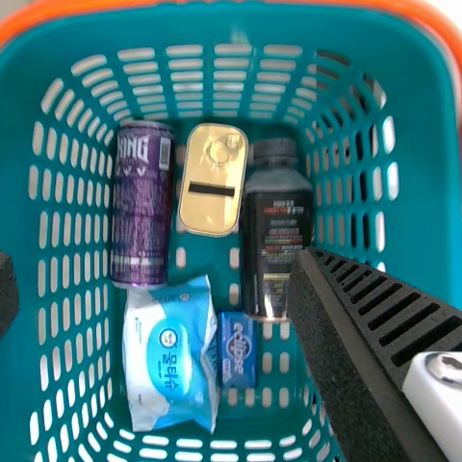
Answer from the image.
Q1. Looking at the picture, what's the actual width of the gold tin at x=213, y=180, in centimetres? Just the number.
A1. 5.7

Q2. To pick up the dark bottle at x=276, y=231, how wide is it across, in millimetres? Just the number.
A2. 63

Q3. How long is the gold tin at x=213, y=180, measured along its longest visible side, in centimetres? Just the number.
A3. 10.4

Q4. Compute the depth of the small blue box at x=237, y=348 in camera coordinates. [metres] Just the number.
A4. 0.373

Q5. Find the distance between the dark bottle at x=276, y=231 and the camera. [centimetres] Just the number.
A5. 32.7

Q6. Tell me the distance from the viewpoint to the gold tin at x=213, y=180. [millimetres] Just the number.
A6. 349

